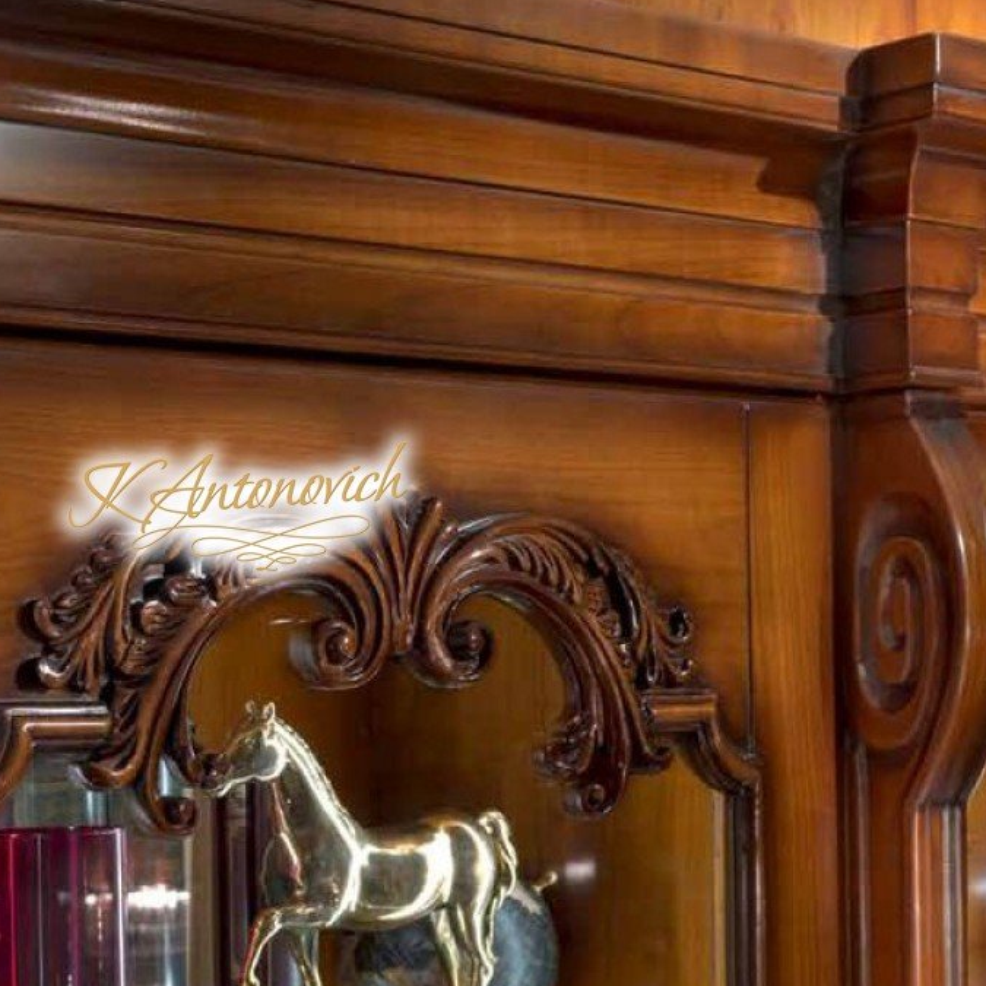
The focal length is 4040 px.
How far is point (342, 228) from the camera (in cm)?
230.9
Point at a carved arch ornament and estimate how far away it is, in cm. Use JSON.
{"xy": [352, 637], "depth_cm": 232.4}
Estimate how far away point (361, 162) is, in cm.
231.3
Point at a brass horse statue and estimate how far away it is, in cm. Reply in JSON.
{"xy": [367, 880], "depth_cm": 243.2}
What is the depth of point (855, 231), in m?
2.53
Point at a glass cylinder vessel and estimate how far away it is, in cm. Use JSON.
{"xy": [51, 973], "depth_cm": 232.9}
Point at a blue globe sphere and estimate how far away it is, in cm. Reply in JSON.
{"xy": [422, 982], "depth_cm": 249.6}
